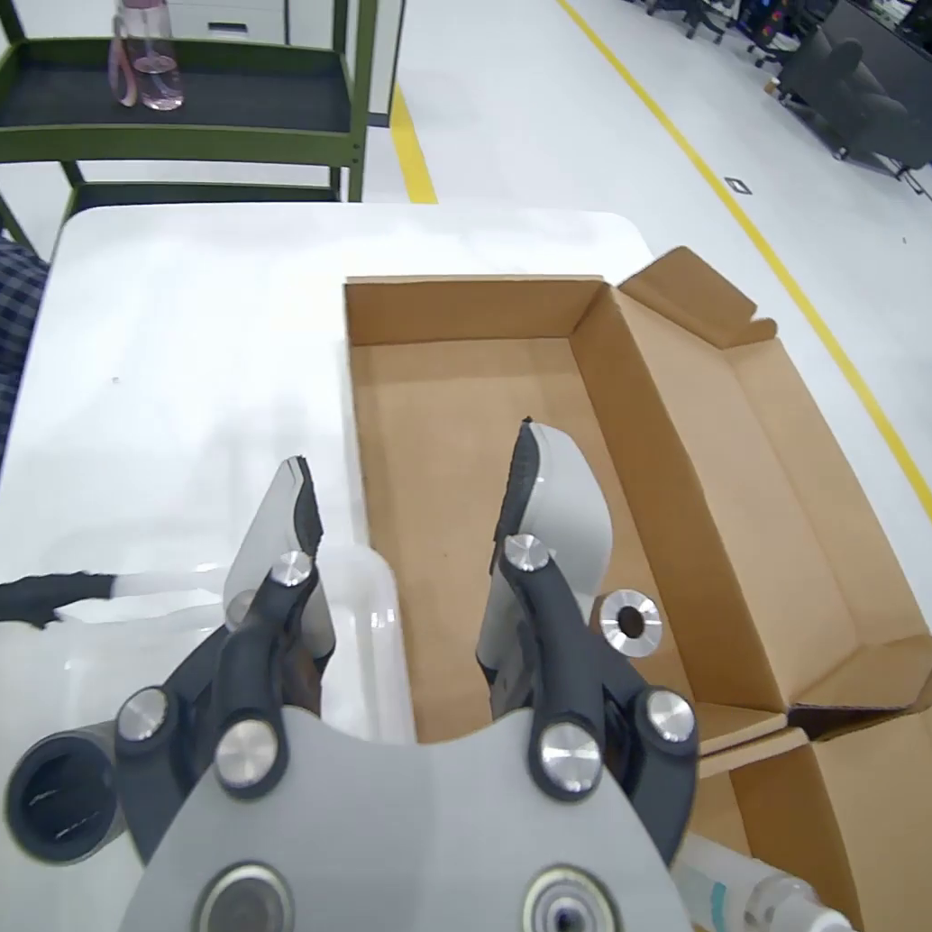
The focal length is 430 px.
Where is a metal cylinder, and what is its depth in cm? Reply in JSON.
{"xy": [628, 619], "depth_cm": 25.1}
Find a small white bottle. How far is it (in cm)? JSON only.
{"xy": [749, 903], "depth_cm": 16.0}
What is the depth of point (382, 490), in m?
0.312
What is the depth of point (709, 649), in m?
0.266
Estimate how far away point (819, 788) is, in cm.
20.7
